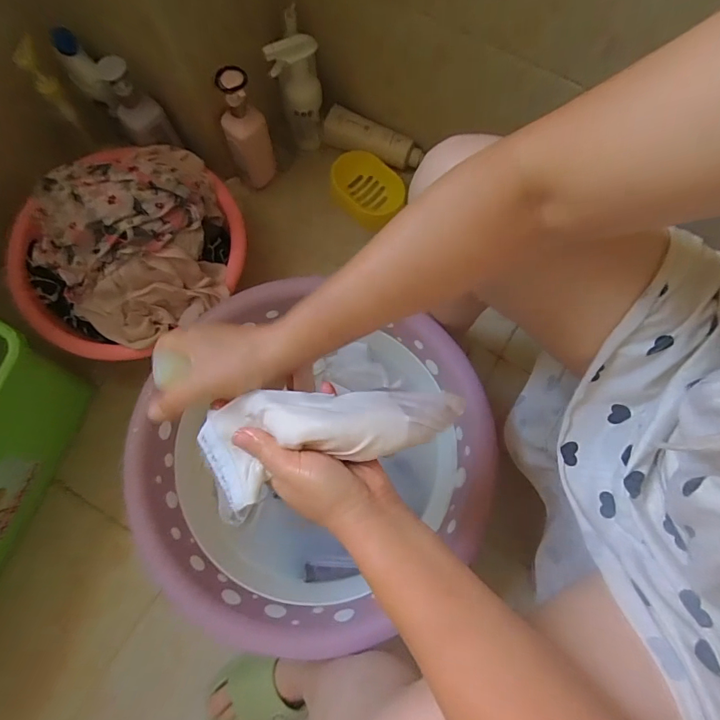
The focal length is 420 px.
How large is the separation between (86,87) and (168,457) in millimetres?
686

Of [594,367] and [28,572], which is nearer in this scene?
[594,367]

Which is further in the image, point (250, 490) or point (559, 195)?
point (250, 490)

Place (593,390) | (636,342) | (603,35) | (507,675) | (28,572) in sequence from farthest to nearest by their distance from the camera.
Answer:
(28,572) > (603,35) > (593,390) > (636,342) > (507,675)

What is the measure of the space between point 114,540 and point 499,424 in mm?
694

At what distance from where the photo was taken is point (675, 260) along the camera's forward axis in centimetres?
33.3

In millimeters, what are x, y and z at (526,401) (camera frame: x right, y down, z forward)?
(268, 67, 679)

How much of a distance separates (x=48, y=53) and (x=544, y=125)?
84.5 centimetres

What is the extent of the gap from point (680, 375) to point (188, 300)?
2.110ft

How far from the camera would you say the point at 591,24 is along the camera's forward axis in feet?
1.80

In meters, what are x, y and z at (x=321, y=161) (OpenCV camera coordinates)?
(-0.084, -0.433, 0.921)

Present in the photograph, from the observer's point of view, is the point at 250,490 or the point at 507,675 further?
the point at 250,490

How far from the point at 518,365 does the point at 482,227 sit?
566mm

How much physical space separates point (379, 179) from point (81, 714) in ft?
3.38

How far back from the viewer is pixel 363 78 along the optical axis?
0.83 meters

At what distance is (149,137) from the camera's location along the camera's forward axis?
2.652 feet

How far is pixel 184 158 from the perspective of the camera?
2.426ft

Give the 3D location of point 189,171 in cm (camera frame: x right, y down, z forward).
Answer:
(-29.9, -33.1, 74.1)

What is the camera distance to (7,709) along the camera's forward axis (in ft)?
1.98

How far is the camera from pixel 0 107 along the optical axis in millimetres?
716

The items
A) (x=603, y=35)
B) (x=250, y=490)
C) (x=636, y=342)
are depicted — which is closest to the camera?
(x=250, y=490)

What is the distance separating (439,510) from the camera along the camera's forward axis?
67.3 cm

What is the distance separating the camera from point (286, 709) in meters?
0.61
